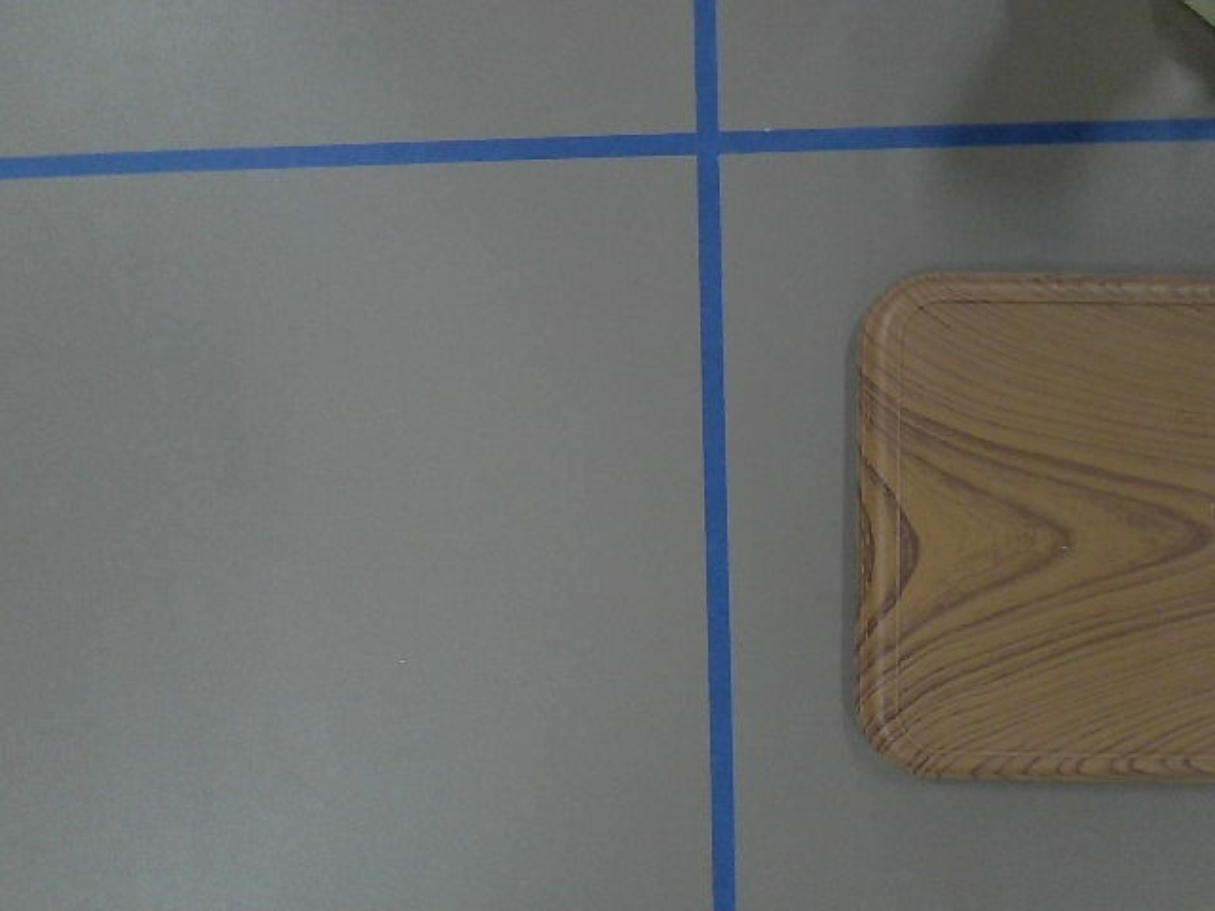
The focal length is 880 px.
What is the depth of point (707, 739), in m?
0.396
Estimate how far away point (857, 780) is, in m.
0.393
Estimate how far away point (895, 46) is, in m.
0.393
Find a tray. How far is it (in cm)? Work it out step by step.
Position in the image: (1035, 427)
Opposite edges: (1035, 276), (1035, 777)
Size in pixels = 777 - 276 = 501 px
True size: about 21.4 cm
Depth = focal length * true size / size in pixels = 880 * 21.4 / 501 = 37.6 cm
